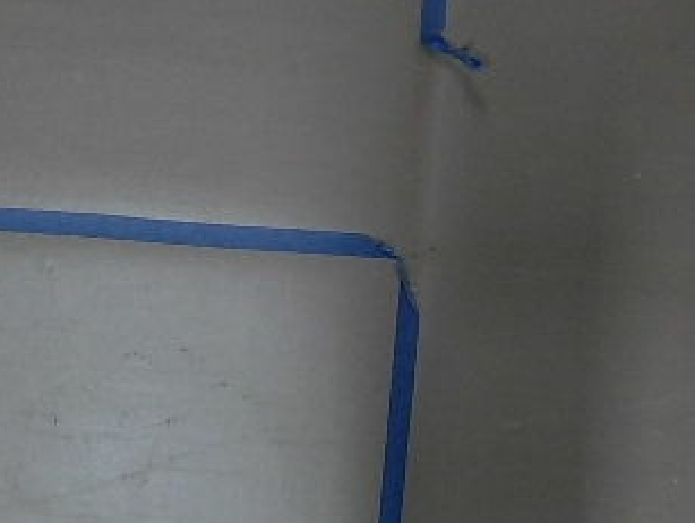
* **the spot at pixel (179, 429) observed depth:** 459 millimetres
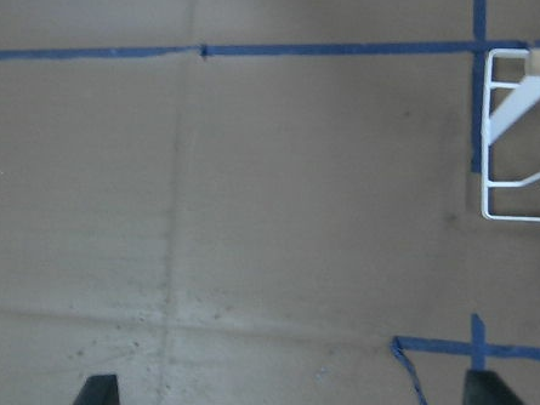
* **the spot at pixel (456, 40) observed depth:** 466 millimetres
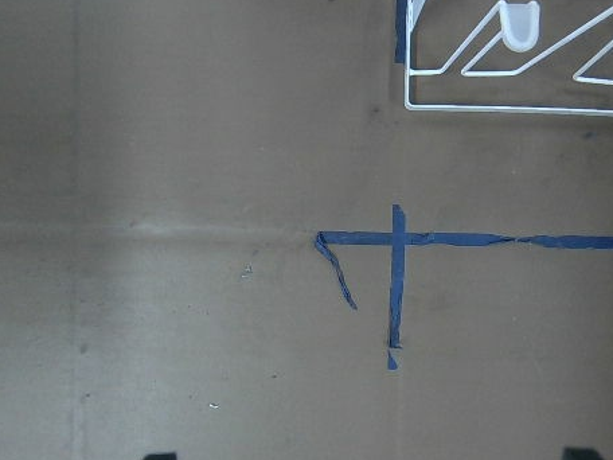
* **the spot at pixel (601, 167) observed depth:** 476 millimetres
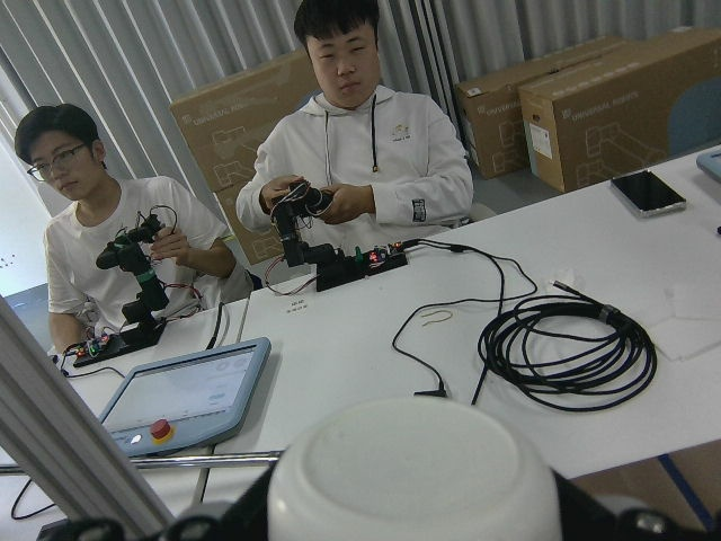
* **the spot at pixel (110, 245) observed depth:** 1122 millimetres
